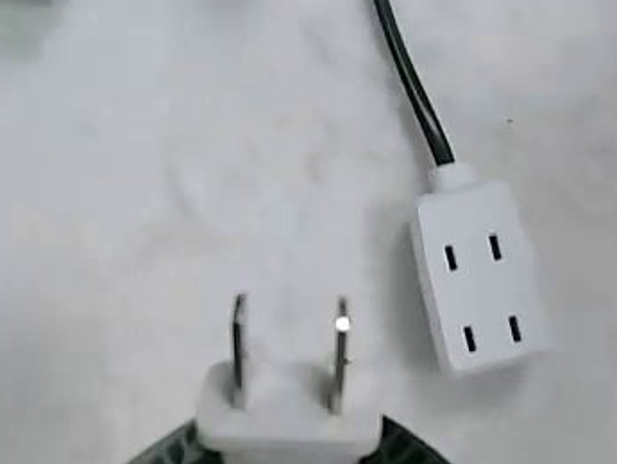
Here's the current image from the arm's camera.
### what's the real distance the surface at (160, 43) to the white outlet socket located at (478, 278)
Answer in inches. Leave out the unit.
4.8

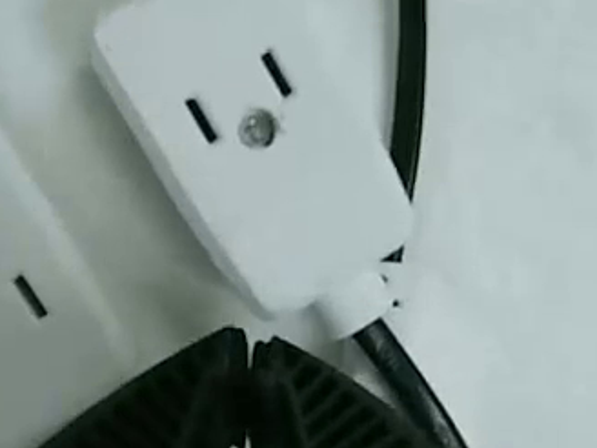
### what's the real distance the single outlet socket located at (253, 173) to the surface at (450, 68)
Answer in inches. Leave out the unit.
1.7

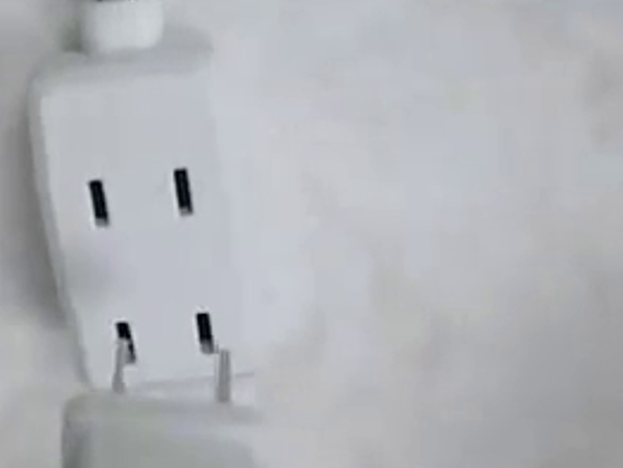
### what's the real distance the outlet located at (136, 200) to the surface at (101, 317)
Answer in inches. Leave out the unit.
0.9

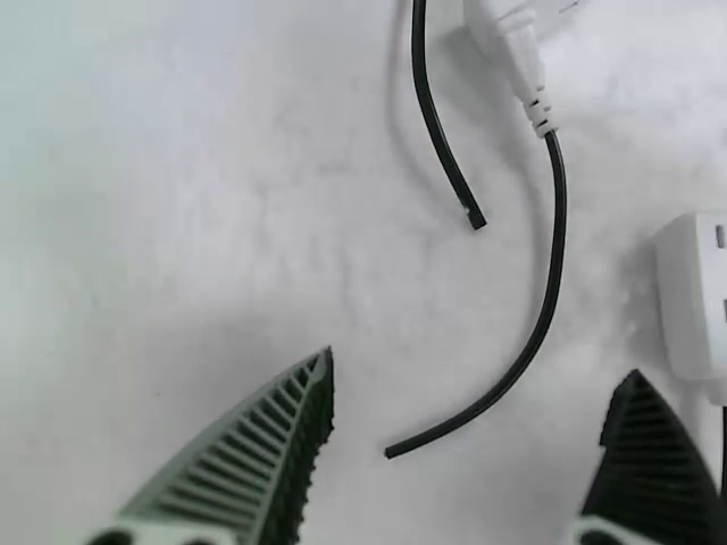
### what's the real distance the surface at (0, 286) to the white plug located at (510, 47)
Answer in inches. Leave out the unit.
7.7

